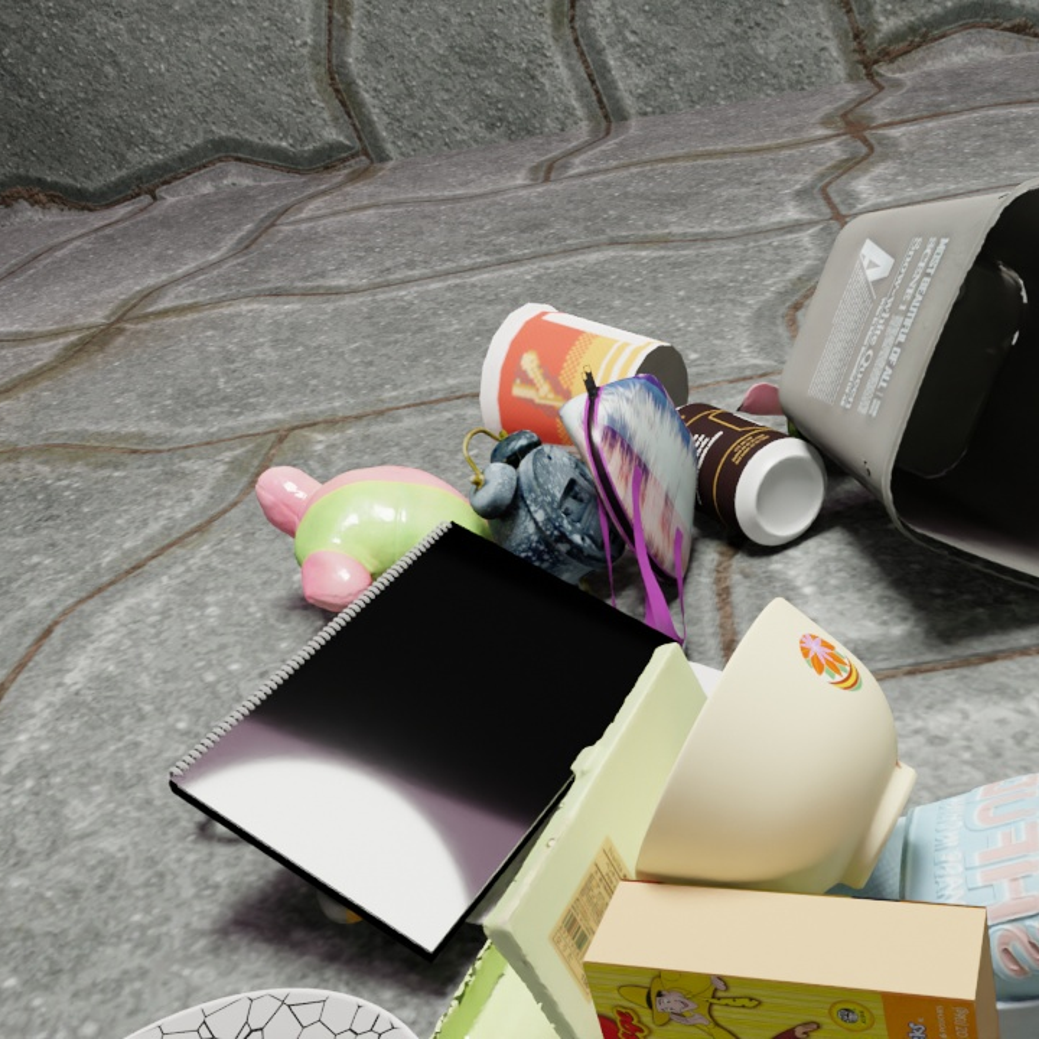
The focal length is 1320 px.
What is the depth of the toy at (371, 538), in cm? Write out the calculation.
Edge pixels: (301, 585), (469, 500)
Real size ≈ 12.7 cm
Size in the image = √((469 − 301)² + (585 − 500)²) = 188 px
Depth = focal length × real size ÷ size in the image = 1320 × 12.7 ÷ 188 = 89.2 cm
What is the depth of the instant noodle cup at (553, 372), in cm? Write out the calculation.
Edge pixels: (485, 356), (688, 400)
Real size ≈ 16.1 cm
Size in the image = √((688 − 485)² + (400 − 356)²) = 208 px
Depth = focal length × real size ÷ size in the image = 1320 × 16.1 ÷ 208 = 102.2 cm
